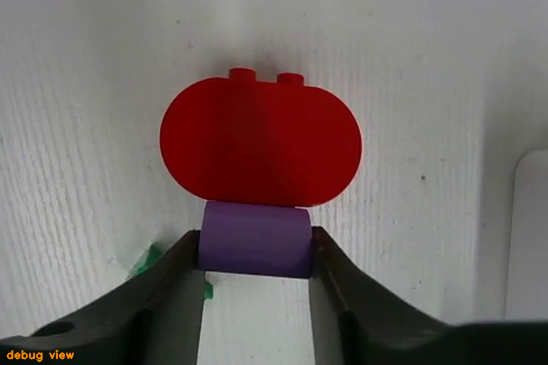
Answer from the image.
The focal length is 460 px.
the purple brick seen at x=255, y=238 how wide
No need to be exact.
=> Side to side, the width of the purple brick seen at x=255, y=238 is about 2 cm.
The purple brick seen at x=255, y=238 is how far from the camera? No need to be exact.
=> Measured from the camera, the purple brick seen at x=255, y=238 is 13 cm away.
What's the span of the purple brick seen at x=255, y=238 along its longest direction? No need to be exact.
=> The span of the purple brick seen at x=255, y=238 along its longest direction is 3 cm.
